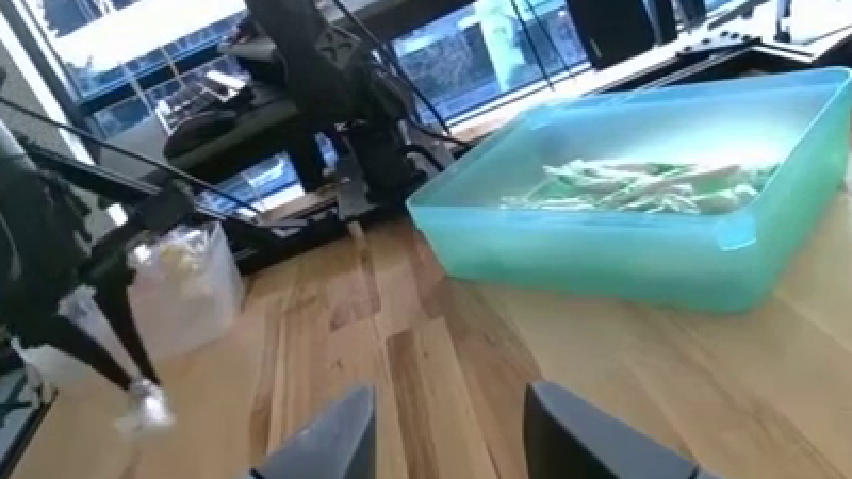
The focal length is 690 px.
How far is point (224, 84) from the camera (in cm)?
123.7
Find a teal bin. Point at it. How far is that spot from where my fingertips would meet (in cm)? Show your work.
Where the fingertips would meet: at (462, 407), depth ≈ 10.9 cm
Teal bin: at (695, 260), depth ≈ 37.0 cm
Ahead = object depth − fingertip depth = 37.0 − 10.9 = 26.1 cm
Right of the fingertips ≈ 15.0 cm
Down from the fingertips ≈ -3.4 cm
Straight-line distance = √(ahead² + right² + down²) = √(26.1² + 15.0² + (-3.4)²) = 30.3 cm
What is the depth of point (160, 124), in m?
1.245
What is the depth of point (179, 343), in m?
0.597
